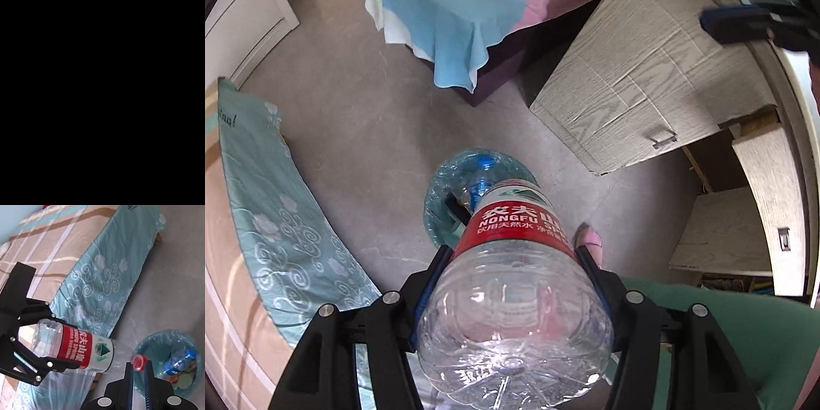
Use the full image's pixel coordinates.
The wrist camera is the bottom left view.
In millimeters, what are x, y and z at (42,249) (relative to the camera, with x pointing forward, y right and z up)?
(890, -338, 318)

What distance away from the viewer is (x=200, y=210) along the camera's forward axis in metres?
0.957

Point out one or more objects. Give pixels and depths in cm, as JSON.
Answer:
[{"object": "blue-capped bottle", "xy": [180, 358], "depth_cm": 49.4}, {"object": "bed", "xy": [78, 253], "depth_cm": 65.7}, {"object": "bin", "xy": [155, 338], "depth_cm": 55.9}]

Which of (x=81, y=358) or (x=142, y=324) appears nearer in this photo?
(x=81, y=358)

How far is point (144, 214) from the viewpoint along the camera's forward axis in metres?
0.790

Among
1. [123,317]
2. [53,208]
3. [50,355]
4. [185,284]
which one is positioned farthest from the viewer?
[53,208]

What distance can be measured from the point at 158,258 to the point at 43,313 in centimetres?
88.8

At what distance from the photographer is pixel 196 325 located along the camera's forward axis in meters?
0.716

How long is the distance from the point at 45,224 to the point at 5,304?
107.9 cm

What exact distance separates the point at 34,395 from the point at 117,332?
541mm

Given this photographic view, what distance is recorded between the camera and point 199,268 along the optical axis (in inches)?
31.84

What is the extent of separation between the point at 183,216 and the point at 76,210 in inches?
28.06

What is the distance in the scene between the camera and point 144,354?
589 millimetres

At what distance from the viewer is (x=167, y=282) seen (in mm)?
884

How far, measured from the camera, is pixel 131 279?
84.0 cm

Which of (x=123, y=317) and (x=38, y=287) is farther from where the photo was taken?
(x=123, y=317)

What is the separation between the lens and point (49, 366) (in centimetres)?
20.6

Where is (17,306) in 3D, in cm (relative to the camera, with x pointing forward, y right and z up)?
(17.8, -9.4, 0.3)
